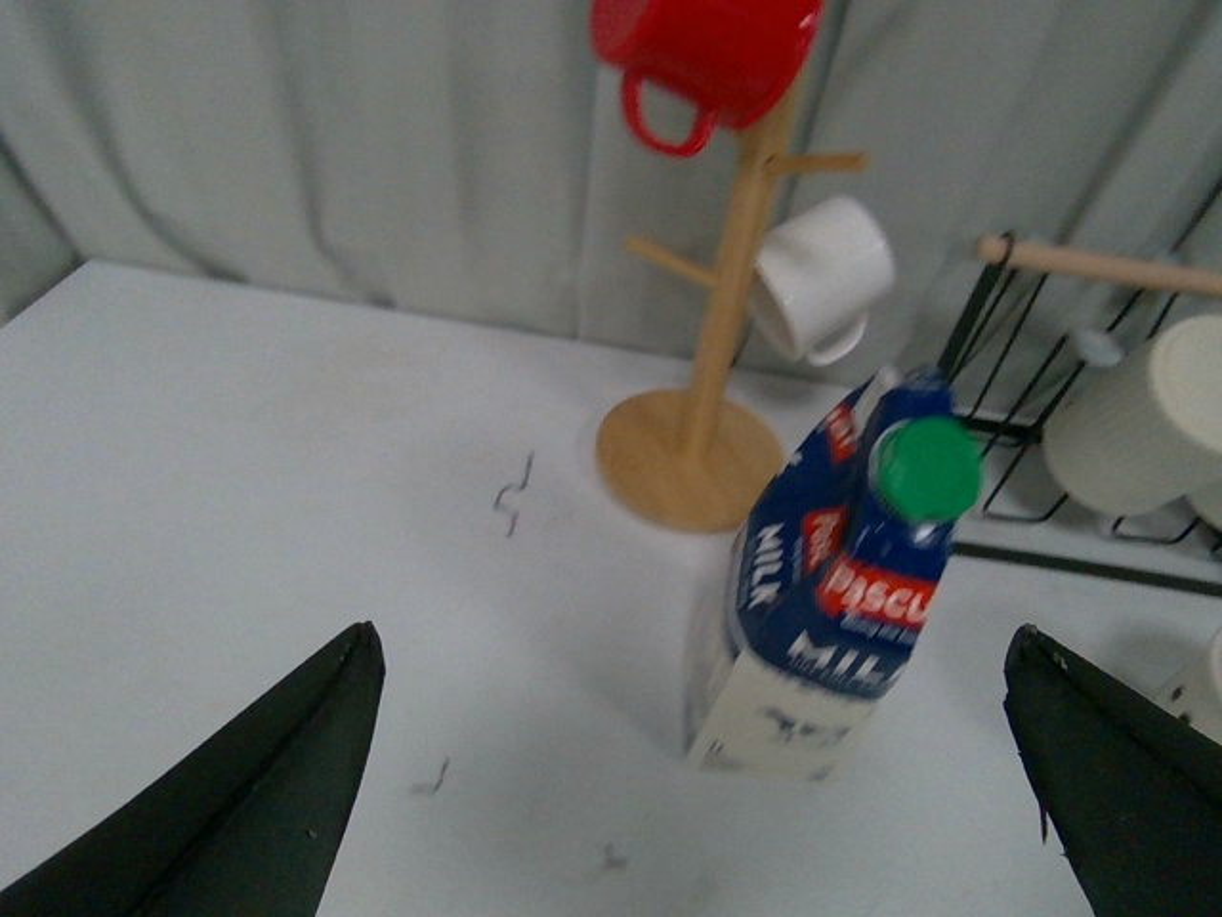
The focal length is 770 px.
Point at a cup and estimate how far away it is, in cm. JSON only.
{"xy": [825, 266], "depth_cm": 40.2}
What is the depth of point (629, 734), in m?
0.375
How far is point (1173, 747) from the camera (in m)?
0.075
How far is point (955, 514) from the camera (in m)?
0.220
